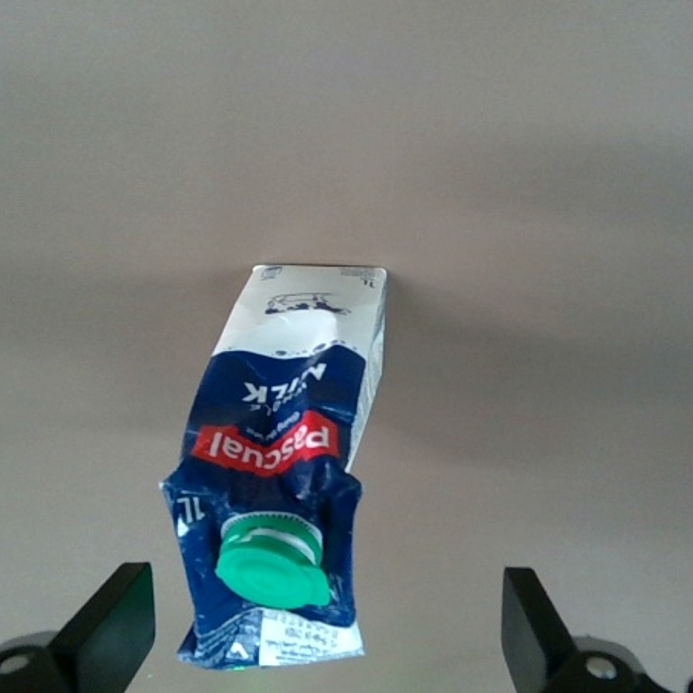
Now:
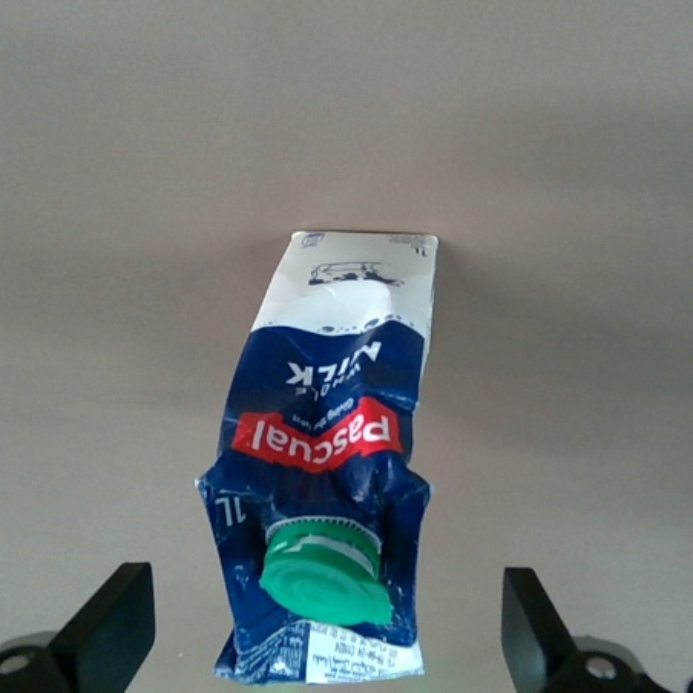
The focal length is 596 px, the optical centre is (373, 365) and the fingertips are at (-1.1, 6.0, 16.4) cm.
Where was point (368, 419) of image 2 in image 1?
[311, 429]
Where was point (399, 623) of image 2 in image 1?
[338, 605]
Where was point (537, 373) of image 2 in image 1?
[482, 392]
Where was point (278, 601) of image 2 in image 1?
[232, 589]
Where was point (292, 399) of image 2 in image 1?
[247, 414]
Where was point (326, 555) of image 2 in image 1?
[273, 545]
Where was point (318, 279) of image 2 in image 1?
[273, 309]
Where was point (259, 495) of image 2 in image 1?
[215, 495]
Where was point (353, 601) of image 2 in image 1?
[296, 585]
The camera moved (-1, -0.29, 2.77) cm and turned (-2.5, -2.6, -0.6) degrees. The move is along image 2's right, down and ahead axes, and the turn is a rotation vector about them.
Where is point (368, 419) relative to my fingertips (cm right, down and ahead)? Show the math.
Same point in image 1: (311, 429)
Lens distortion: small
Corrected for the turn = (311, 429) rotated by (2.5, 2.6, 0.6) degrees = (338, 402)
Shift in x = 338 - 368 = -30 px
Pixels from centre = 338 - 373 = -35 px
Depth = (focal length * move right - pixels from centre * move ahead) / shift = (596 * (-1) - (-35) * 2.77) / (-30) = (-596 - (-96.95)) / (-30) = -499.05 / (-30) = 16.6 cm
Right of the camera = (x - centre x) * depth / focal length = (368 - 373) * 16.6 / 596 = -0.1 cm
Down from the camera = (y - centre y) * depth / focal length = (419 - 365) * 16.6 / 596 = 1.5 cm
From the fingertips = (right, down, depth) - fingertips = (-0.1, 1.5, 16.6) - (-1.1, 6.0, 16.4) = (1.0, -4.5, 0.2) cm
Would closing now pinch that exact spot? no
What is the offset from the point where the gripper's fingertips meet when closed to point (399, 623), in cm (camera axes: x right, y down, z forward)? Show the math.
Same point in image 1: (338, 605)
Lens distortion: small
Corrected for the turn = (338, 605) rotated by (2.5, 2.6, 0.6) degrees = (363, 575)
Shift in y = 575 - 623 = -48 px
Pixels from centre = 575 - 365 = 210 px
Depth = (focal length * move down - pixels from centre * move ahead) / shift = (596 * (-0.29) - 210 * 2.77) / (-48) = (-172.84 - 581.7) / (-48) = -754.54 / (-48) = 15.7 cm
Right of the camera = (x - centre x) * depth / focal length = (399 - 373) * 15.7 / 596 = 0.7 cm
Down from the camera = (y - centre y) * depth / focal length = (623 - 365) * 15.7 / 596 = 6.8 cm
From the fingertips = (right, down, depth) - fingertips = (0.7, 6.8, 15.7) - (-1.1, 6.0, 16.4) = (1.8, 0.8, -0.7) cm
Would closing now pinch that exact spot? yes
